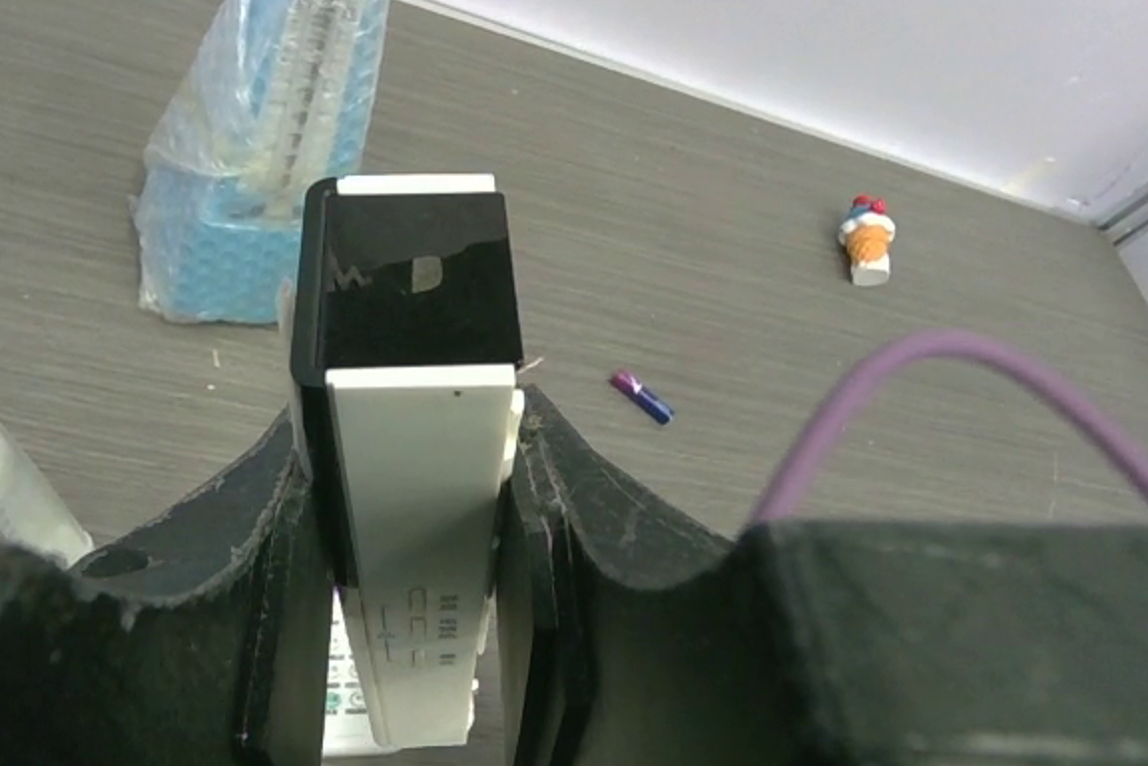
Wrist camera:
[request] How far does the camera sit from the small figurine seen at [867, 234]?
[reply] From the lens, the small figurine seen at [867, 234] is about 68.1 centimeters away.
